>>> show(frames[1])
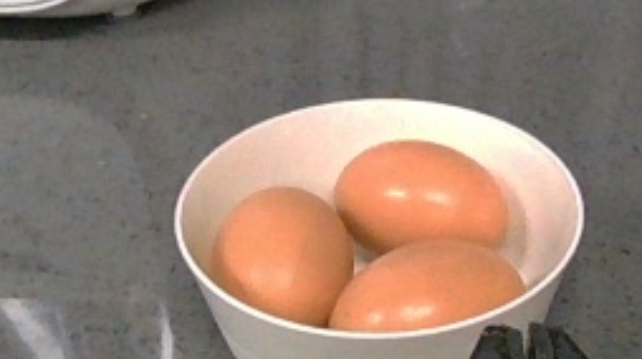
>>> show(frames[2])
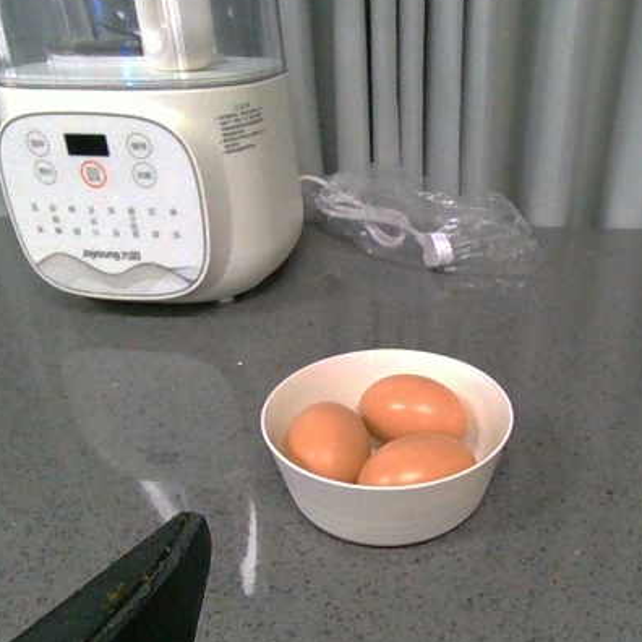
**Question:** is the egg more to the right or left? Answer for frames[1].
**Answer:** right

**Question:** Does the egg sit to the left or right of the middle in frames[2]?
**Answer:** right

